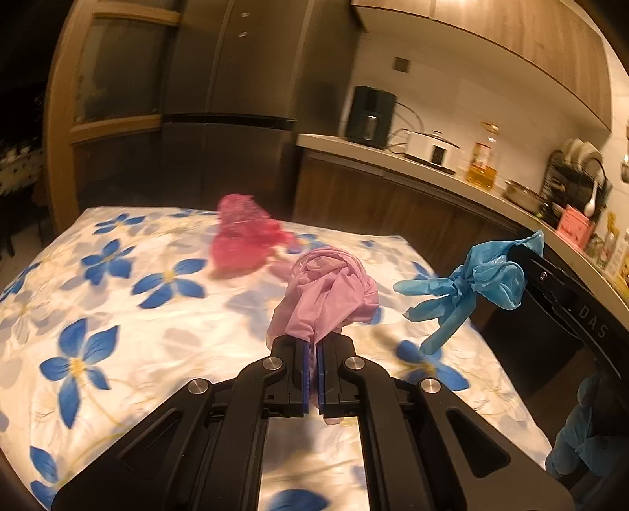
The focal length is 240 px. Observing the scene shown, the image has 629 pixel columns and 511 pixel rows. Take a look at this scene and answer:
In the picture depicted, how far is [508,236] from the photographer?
0.71 meters

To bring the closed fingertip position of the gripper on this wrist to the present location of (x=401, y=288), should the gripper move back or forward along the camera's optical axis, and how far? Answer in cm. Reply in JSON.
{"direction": "forward", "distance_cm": 3.1}

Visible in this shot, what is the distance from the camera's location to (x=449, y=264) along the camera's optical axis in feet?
2.80

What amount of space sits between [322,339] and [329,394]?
0.094ft

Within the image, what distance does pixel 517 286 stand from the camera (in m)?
0.12

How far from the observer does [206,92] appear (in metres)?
0.74

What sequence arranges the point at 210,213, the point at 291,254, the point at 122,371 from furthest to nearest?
the point at 210,213
the point at 291,254
the point at 122,371

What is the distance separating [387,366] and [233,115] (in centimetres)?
90.9

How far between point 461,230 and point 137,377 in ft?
3.18

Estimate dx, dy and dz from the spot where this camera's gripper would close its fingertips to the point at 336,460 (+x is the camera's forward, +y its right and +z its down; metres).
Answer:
(0.006, 0.018, 0.119)

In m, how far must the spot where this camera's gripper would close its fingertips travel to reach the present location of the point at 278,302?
0.14

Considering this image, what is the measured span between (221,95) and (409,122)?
0.96m

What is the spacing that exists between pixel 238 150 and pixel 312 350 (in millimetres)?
885

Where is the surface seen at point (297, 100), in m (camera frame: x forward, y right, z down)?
(0.710, -0.054, -0.543)

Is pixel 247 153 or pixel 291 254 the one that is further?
pixel 247 153

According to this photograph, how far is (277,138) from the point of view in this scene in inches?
29.43

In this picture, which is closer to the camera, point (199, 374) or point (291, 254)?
point (199, 374)

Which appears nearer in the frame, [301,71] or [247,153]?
[301,71]

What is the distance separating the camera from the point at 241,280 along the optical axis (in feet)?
0.94

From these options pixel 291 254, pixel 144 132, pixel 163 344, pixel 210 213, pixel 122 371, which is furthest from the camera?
pixel 144 132

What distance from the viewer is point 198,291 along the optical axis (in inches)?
10.06

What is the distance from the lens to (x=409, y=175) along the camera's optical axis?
2.506 feet

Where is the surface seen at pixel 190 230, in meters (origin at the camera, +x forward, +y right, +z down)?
(0.368, -0.204, -0.046)

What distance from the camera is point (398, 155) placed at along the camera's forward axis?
3.524 ft

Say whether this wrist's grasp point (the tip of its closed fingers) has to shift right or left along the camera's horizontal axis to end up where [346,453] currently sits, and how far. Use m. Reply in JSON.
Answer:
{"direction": "right", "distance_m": 0.026}

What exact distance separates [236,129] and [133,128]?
1.886 feet

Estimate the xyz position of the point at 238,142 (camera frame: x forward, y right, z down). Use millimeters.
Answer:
(797, -274, -423)
